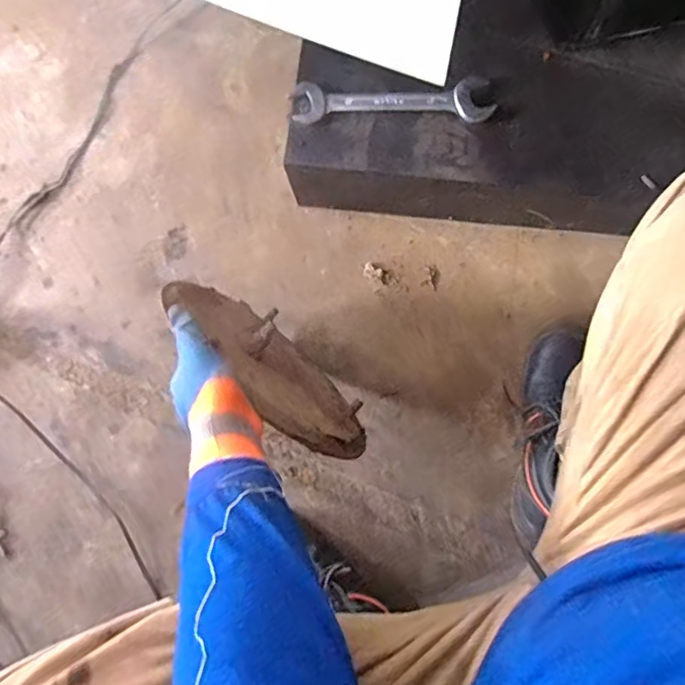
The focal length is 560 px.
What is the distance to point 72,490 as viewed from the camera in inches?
31.38

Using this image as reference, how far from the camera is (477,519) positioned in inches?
30.30

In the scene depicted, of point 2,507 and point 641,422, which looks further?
point 2,507

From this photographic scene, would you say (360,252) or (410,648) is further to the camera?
(360,252)

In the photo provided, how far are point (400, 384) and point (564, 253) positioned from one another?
12.16 inches

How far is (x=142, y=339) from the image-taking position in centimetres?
83.1

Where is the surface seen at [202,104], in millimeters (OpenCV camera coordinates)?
(-227, -388, 880)

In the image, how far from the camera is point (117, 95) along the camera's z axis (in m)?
0.889

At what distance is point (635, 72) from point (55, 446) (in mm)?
834

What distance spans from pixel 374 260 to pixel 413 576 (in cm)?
42.5

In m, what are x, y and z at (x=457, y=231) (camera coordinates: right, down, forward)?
(0.173, -0.169, 0.827)

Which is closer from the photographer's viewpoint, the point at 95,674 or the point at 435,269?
the point at 95,674

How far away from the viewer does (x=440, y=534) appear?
0.767 m

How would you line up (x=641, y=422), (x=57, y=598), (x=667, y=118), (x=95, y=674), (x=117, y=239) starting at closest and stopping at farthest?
(x=95, y=674) < (x=641, y=422) < (x=667, y=118) < (x=57, y=598) < (x=117, y=239)

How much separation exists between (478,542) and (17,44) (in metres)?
1.063

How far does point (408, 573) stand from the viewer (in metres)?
0.753

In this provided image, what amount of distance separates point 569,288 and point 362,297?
297 millimetres

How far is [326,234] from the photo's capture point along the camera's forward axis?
0.841 metres

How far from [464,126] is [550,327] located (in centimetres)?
30.4

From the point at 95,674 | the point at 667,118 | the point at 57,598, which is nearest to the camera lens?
the point at 95,674

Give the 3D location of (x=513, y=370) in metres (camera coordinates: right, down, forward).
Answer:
(0.239, 0.037, 0.787)

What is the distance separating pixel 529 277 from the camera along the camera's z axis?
0.812m

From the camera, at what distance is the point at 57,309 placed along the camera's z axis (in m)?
0.839
